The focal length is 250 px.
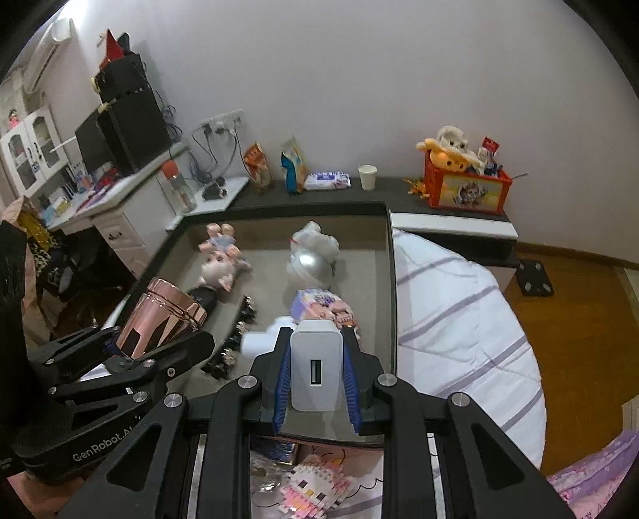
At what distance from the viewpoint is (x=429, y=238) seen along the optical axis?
793 mm

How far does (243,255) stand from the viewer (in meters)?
0.32

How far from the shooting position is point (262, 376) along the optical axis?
0.08 m

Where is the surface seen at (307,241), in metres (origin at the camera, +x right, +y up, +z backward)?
(-0.012, 0.018, -0.242)

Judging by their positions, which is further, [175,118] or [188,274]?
[175,118]

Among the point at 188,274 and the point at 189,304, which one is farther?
the point at 188,274

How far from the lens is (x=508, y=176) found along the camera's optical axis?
69.1 cm

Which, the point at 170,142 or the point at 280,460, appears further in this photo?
the point at 170,142

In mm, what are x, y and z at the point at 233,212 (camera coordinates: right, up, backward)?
(-111, 61, -302)

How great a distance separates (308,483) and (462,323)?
19.1 cm

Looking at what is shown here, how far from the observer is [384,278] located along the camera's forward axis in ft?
0.82

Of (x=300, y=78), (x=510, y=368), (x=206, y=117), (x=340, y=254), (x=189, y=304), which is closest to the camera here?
(x=189, y=304)

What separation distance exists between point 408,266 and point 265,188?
37.87 inches

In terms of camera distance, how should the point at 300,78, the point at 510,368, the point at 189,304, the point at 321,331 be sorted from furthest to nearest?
the point at 300,78 → the point at 510,368 → the point at 189,304 → the point at 321,331

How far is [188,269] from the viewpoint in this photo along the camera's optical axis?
31.5cm

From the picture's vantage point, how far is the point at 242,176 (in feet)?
3.84

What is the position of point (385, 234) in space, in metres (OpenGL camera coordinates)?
(0.075, 0.029, -0.275)

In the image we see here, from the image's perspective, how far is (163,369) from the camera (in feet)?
0.31

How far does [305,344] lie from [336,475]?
112mm

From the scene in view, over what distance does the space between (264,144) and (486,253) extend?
41.27 inches

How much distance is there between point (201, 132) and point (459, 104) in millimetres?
1171

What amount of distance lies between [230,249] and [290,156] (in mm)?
778

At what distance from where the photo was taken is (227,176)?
1182mm
